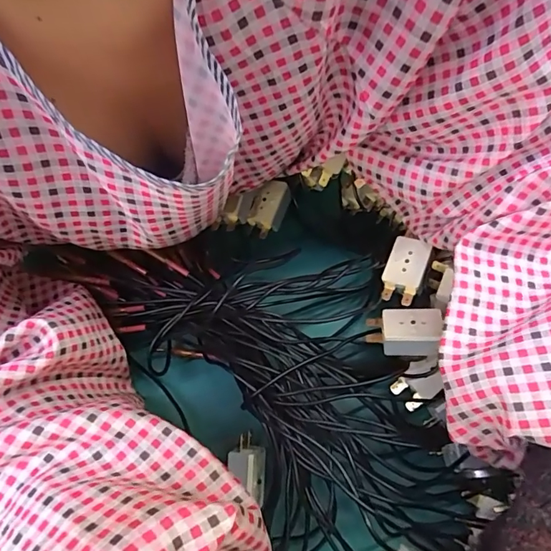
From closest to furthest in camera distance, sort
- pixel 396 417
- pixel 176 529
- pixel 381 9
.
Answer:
pixel 176 529 < pixel 381 9 < pixel 396 417

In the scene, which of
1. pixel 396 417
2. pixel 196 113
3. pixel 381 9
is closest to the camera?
pixel 381 9

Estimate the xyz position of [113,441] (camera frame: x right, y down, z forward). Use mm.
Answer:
(-83, 85, 229)

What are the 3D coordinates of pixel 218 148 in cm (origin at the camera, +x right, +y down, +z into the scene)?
(-3.0, -6.7, 23.5)

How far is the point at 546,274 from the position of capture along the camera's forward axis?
25.5cm

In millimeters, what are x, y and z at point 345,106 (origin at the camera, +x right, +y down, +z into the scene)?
(40, -95, 252)

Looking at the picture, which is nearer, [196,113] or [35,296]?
[196,113]

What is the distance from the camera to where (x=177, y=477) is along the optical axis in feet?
0.714

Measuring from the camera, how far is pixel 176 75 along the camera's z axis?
0.218 meters

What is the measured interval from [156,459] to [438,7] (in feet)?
0.788

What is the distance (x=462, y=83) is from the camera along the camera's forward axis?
0.721 ft

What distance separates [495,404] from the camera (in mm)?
219

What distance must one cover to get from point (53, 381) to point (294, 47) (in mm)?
230

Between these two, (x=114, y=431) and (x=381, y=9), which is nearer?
(x=381, y=9)

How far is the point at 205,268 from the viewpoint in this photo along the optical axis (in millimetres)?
353

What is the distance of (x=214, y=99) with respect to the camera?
0.681 ft

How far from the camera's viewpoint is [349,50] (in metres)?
0.218

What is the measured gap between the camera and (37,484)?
0.209 meters

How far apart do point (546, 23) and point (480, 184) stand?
0.358 ft

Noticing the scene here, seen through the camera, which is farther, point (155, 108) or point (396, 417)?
point (396, 417)

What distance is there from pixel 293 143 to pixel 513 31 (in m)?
0.118

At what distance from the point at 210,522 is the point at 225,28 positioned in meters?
0.202

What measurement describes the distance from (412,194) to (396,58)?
101mm
